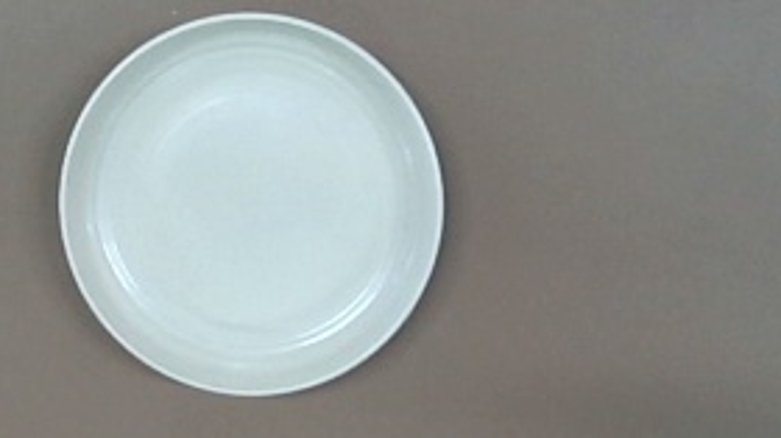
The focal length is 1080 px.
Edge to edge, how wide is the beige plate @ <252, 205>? 0.200 m
